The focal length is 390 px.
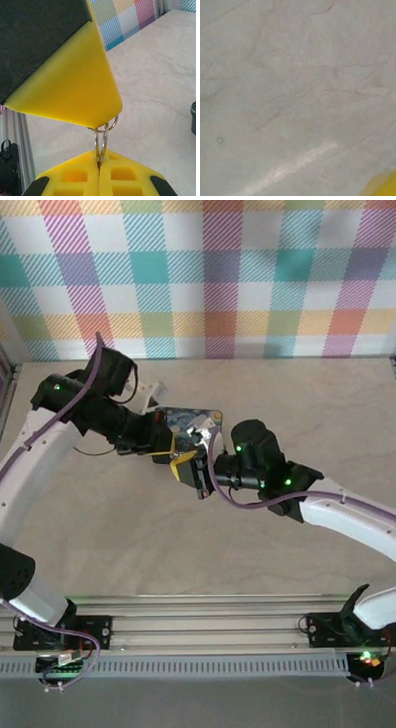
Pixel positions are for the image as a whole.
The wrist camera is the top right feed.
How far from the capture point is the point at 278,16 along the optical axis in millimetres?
362

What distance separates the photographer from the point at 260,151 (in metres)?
0.37

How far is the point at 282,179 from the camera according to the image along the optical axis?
1.245 feet

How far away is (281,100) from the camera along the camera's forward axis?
0.37m

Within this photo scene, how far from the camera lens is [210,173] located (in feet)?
1.15

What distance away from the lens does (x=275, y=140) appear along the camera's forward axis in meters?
0.37

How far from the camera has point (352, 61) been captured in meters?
0.40

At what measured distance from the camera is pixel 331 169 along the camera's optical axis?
1.320 ft

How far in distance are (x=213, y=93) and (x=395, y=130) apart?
20.6 centimetres

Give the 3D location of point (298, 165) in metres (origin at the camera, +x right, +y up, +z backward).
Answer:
(0.002, -0.066, -0.386)

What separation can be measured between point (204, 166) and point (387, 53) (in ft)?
0.71

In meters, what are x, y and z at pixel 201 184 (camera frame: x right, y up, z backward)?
(-0.079, -0.073, -0.348)

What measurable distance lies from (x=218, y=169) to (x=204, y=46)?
4.16 inches

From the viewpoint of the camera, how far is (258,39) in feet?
1.17

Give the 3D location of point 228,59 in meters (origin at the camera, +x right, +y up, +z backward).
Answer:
(-0.057, 0.032, -0.347)

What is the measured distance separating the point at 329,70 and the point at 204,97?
0.395ft
